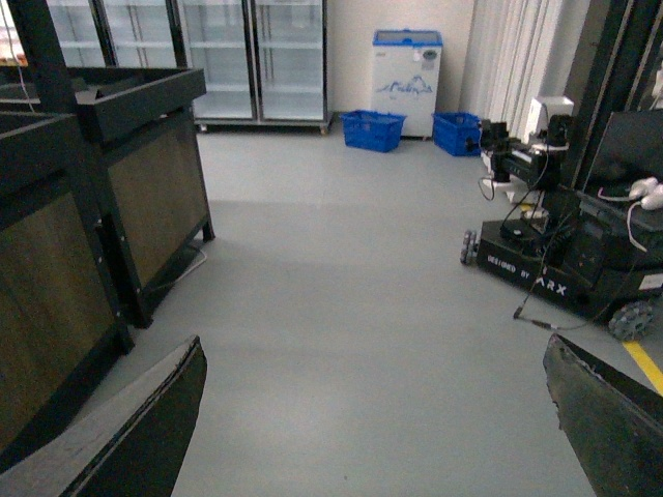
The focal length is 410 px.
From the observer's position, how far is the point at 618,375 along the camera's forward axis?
0.264ft

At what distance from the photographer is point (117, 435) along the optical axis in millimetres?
67

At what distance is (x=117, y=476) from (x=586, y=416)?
89 mm

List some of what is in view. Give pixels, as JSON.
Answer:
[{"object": "dark wooden display stand", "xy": [93, 197]}]

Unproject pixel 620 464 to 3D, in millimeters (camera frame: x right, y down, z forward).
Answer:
(54, 40, 77)

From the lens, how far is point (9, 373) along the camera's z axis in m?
0.842

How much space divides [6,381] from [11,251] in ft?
0.878

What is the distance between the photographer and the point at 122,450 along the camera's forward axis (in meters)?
0.066

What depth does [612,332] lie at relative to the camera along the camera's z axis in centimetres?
132.6

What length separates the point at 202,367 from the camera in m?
0.099

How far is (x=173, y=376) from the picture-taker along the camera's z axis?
83 mm

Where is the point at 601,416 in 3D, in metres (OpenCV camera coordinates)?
(0.053, 0.032, 0.081)

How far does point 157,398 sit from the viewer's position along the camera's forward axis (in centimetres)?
7.7

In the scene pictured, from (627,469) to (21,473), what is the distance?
101 mm
